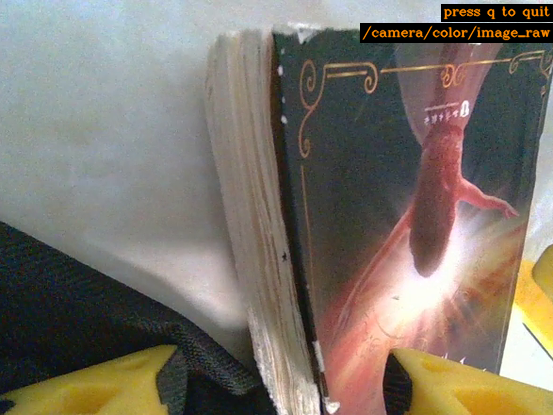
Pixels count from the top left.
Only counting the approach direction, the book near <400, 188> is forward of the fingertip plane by 1 inch.
